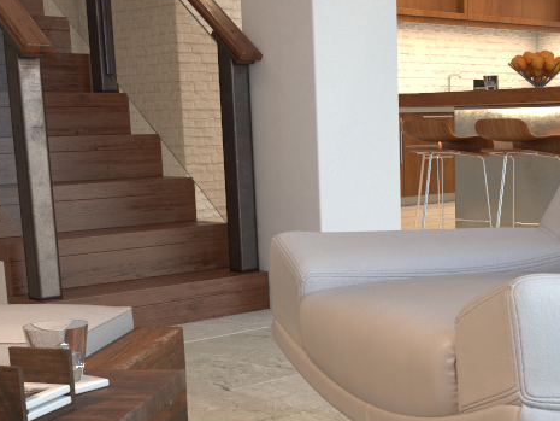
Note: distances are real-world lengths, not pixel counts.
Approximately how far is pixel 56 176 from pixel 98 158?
0.22 meters

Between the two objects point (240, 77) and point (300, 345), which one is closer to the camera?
point (300, 345)

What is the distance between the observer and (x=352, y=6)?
423 cm

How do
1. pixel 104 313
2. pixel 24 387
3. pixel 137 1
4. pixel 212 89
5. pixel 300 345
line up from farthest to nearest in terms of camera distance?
pixel 137 1
pixel 212 89
pixel 300 345
pixel 104 313
pixel 24 387

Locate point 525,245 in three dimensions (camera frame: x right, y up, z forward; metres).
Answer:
(0.56, -0.08, 2.38)

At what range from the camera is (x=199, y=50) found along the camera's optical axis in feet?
15.1

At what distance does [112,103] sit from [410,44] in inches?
230

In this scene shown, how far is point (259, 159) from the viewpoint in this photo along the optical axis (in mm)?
4440

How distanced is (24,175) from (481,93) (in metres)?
2.71

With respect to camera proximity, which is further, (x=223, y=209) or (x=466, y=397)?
(x=223, y=209)

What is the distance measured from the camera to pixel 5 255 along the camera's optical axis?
404cm

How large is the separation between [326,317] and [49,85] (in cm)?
344

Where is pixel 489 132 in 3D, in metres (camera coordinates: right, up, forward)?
(1.09, 0.41, 5.48)

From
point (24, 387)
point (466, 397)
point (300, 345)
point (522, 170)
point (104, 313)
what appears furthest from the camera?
point (522, 170)

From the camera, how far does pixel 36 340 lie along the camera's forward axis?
1.52m

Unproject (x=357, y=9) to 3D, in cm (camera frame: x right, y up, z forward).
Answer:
(31, 78, 425)

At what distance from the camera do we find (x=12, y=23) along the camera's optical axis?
3.82 m

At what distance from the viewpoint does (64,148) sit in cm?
470

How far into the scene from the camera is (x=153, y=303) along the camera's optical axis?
4.11m

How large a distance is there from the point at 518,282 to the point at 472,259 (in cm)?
87

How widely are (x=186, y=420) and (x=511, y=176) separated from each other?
420cm

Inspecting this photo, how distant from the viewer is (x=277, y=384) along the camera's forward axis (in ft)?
10.3

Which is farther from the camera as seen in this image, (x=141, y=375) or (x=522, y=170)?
(x=522, y=170)
